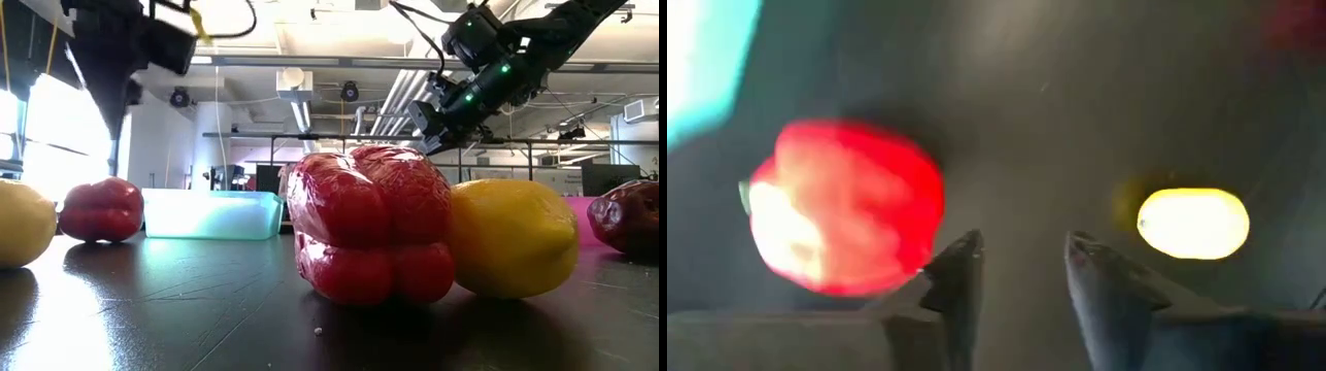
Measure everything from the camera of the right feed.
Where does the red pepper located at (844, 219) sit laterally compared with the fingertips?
Left 77 mm.
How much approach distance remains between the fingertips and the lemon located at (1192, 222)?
94 mm.
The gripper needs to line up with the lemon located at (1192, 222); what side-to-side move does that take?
Right 113 mm.
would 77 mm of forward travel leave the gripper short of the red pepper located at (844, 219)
No.
